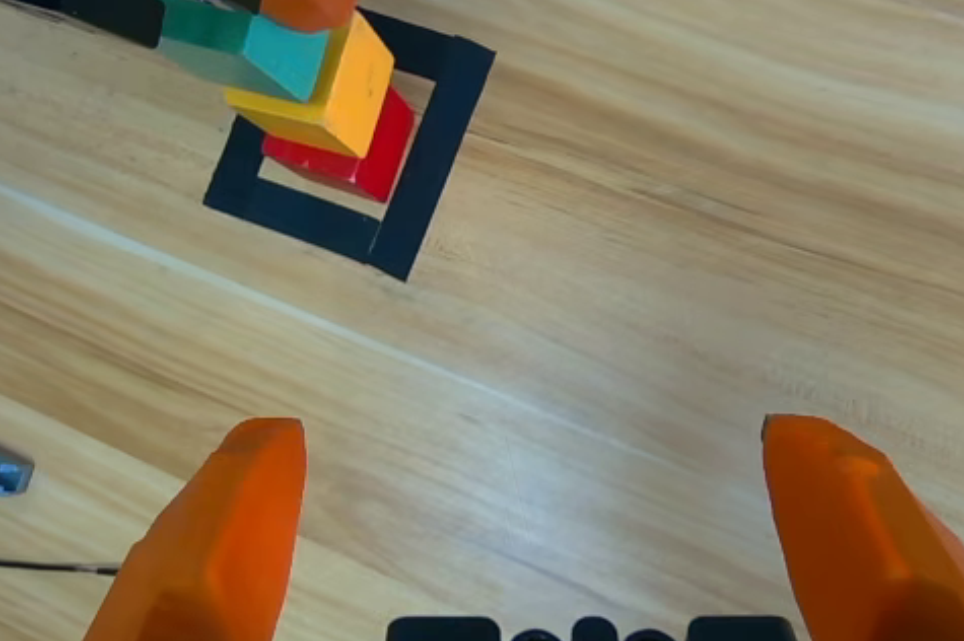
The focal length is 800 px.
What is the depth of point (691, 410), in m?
0.317
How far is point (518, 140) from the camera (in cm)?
32.8
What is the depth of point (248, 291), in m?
0.351
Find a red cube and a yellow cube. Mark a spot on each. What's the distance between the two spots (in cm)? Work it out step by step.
Red cube: at (370, 175), depth ≈ 31.5 cm
Yellow cube: at (337, 118), depth ≈ 26.4 cm
Offset across the image ≈ 0.5 cm
Depth offset = 31.5 − 26.4 = 5.1 cm
Straight-line distance = √(offset across the image² + depth offset²) = √(0.5² + 5.1²) = 5.1 cm
